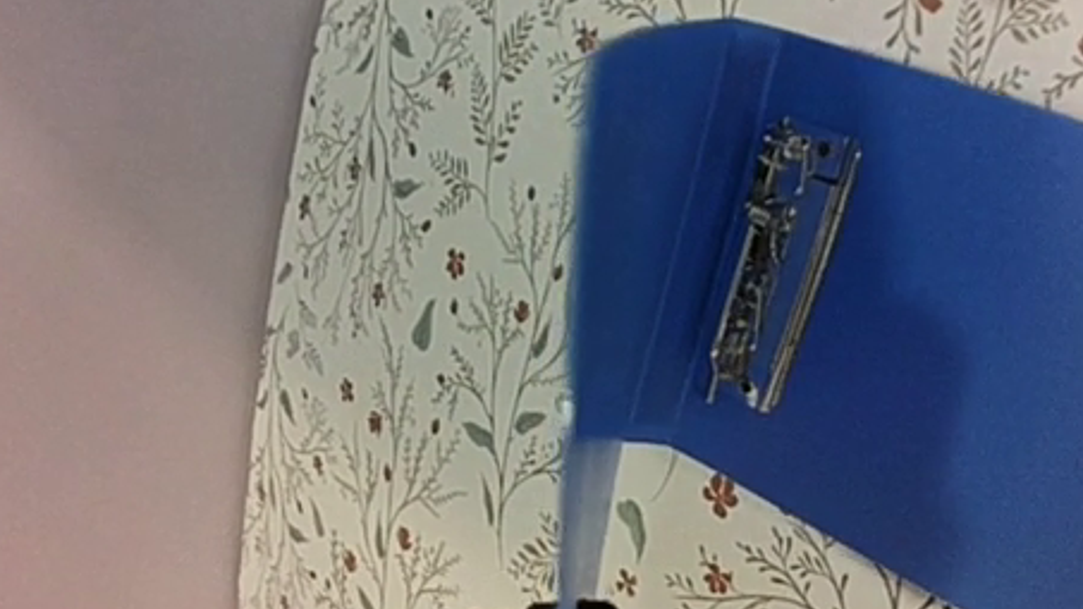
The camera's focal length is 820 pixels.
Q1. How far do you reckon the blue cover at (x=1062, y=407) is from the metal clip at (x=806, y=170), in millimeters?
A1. 118 millimeters

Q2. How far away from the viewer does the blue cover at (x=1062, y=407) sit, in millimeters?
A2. 209 millimeters

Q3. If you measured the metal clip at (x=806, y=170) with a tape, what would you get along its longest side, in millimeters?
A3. 99 millimeters

